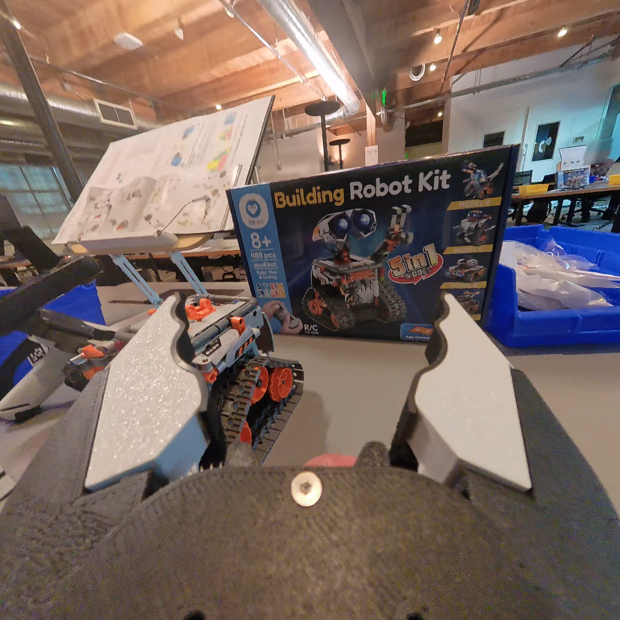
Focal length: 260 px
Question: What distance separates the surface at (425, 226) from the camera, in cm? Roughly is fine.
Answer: 29

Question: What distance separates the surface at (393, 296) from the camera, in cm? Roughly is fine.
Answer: 34

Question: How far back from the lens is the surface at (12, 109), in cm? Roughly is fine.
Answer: 355

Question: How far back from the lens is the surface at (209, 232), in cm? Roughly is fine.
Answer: 38

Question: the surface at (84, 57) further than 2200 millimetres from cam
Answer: yes

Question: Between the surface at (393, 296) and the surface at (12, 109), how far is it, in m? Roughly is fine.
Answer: 5.92

